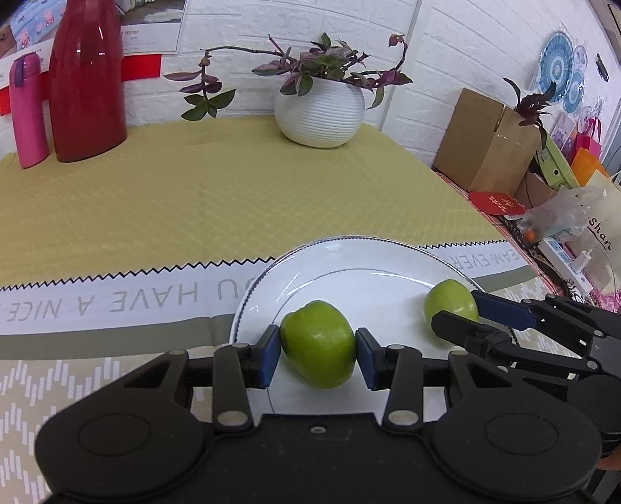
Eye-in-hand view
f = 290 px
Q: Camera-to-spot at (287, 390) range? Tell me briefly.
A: Estimated at 14.9 cm.
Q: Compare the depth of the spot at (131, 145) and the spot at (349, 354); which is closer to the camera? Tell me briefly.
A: The spot at (349, 354) is the nearer one.
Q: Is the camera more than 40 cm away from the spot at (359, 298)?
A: no
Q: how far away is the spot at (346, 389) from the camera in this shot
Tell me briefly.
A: 16.0 cm from the camera.
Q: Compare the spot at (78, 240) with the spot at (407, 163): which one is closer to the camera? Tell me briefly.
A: The spot at (78, 240), by the look of it.
